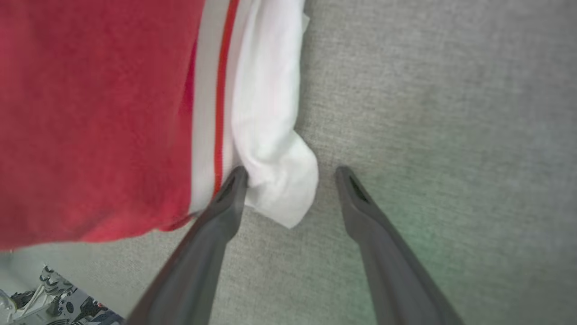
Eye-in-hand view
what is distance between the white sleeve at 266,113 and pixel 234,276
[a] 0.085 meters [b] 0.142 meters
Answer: [a]
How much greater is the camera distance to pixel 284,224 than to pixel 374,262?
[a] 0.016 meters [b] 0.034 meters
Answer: [b]
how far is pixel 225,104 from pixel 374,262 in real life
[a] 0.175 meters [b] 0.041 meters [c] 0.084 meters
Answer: [c]
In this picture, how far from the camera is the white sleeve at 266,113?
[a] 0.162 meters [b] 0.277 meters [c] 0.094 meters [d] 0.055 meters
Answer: [c]
